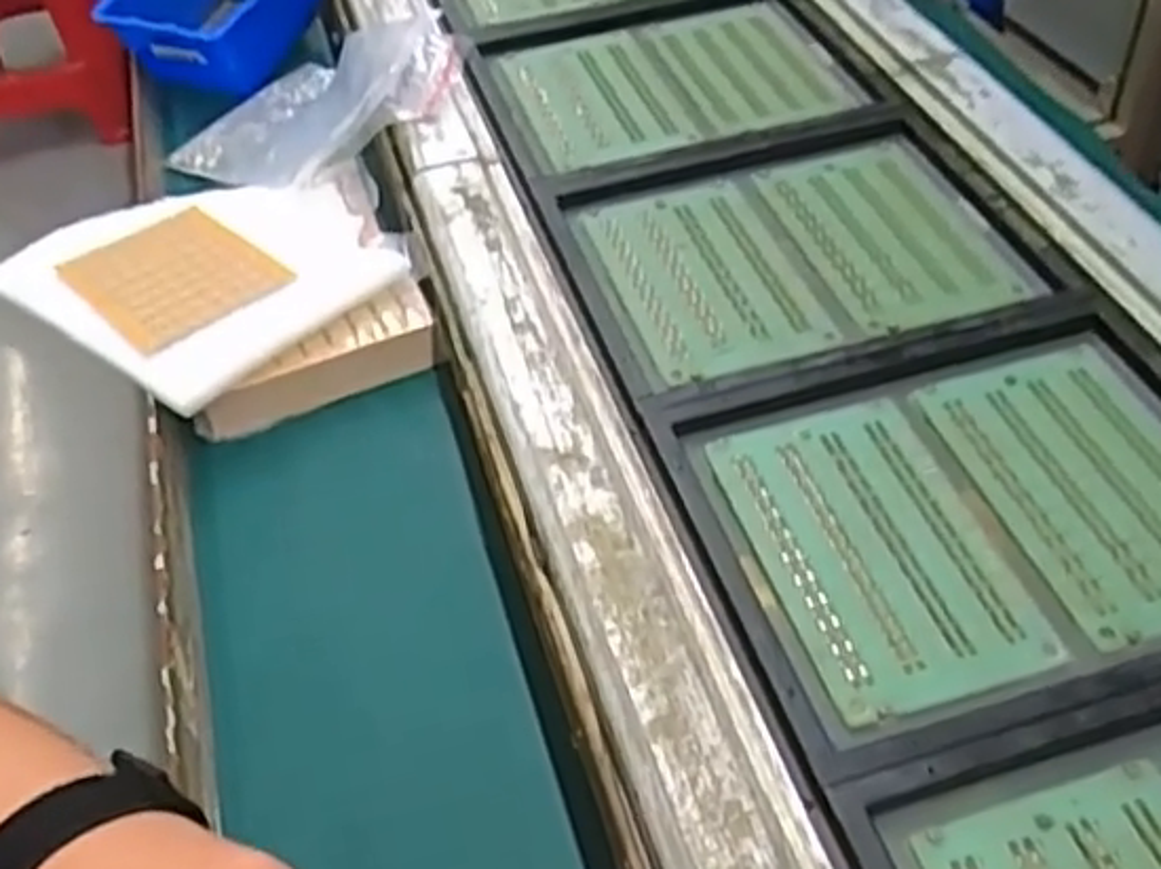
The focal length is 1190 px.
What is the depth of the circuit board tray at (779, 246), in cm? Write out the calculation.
Opposite edges: (567, 214), (1046, 292)
True size ≈ 23.8 cm
Size in pixels = √((1046 − 567)² + (292 − 214)²) = 485 px
Depth = focal length × true size / size in pixels = 1190 × 23.8 / 485 = 58.4 cm
